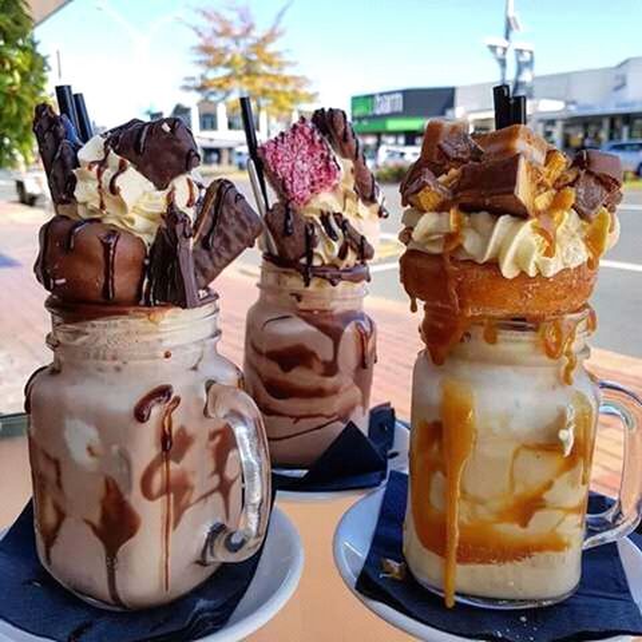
**Question:** Q: distance between the black drinking straw near <253, 145> and the chocolate-covered biscuit near <222, 230>? No need to be exact.
**Answer:** about 8 inches

**Question:** The whipped cream swirl near <504, 240> further away than the black drinking straw near <253, 145>? Reply YES or NO.
**Answer:** NO

**Question:** camera to the spot at pixel <317, 138> longer than camera to the glass mason jar near <143, 455>? Reply YES or NO.
**Answer:** YES

**Question:** Not the pixel distance, the real one: how far is the glass mason jar near <143, 455> from the whipped cream swirl near <504, 240>? No need to be exact.
**Answer:** about 7 inches

**Question:** Is the chocolate-covered biscuit near <222, 230> less than 50 inches out from the lens? Reply YES or NO.
**Answer:** YES

**Question:** How far does the spot at pixel <421, 269> lie from the point of view of this shot? No need to be exact.
**Answer:** about 19 inches

**Question:** Compare the depth of the spot at pixel <314, 375> and the spot at pixel <78, 523>; which is closer to the camera?
**Answer:** the spot at pixel <78, 523>

